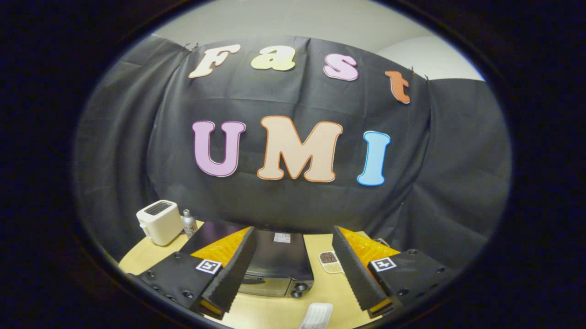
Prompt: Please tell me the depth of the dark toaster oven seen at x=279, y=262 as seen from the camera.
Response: About 299 mm

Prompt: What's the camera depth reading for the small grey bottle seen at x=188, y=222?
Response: About 463 mm

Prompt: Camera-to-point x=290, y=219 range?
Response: About 725 mm

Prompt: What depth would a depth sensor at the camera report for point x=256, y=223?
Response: About 727 mm

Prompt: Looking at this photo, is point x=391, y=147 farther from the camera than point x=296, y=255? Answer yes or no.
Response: Yes

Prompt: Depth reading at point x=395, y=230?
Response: About 819 mm

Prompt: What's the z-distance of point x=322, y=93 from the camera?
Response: About 617 mm

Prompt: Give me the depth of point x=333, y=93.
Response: About 619 mm

